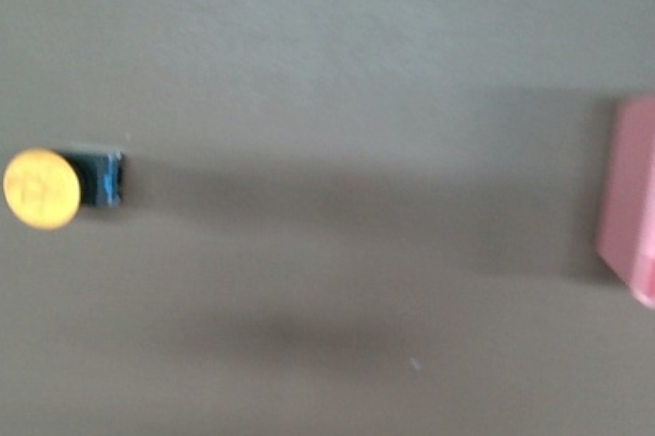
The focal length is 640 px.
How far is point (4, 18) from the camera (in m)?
0.367
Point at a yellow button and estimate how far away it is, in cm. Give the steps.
Location: (43, 188)
Opposite edges: (23, 151), (61, 226)
Size in pixels = sqrt((61 - 23)^2 + (226 - 151)^2) = 84 px
Real size: about 4.0 cm
Distance from the camera = focal length * real size / size in pixels = 640 * 4.0 / 84 = 30.5 cm
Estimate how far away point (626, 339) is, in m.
0.397
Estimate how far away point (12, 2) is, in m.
0.365
